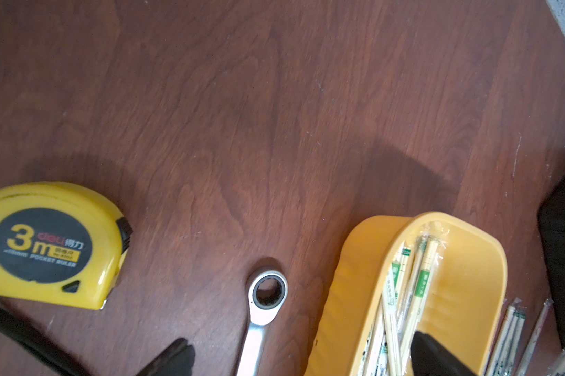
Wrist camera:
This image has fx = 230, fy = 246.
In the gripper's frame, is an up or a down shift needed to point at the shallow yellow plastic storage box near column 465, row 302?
down

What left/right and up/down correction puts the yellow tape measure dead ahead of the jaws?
left by 119 mm, up by 30 mm

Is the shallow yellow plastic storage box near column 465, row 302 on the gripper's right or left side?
right

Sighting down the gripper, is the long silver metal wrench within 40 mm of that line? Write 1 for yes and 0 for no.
0

